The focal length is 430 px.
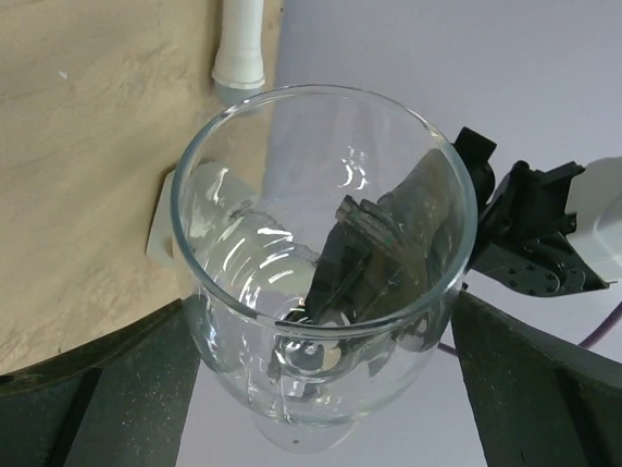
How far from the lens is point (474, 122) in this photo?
1.746 feet

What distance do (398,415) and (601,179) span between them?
0.64 m

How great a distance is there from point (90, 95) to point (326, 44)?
0.34 metres

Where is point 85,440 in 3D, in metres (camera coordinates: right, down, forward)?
(-0.042, 0.038, 0.079)

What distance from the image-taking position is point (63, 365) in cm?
8.5

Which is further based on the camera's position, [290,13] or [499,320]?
[290,13]

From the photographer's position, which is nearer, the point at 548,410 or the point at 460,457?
the point at 548,410

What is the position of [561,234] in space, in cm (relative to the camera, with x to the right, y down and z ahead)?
(14.5, 0.1, 24.0)

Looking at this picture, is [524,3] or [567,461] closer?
[567,461]

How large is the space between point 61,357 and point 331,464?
710mm

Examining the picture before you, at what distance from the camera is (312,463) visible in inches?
27.40

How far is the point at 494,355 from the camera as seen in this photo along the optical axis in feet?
0.33

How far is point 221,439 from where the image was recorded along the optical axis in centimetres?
69.7

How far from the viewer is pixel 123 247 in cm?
41.7

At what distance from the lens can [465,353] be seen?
0.12 meters

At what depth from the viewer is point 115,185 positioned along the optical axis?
0.36m

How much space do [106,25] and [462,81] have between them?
0.39 meters
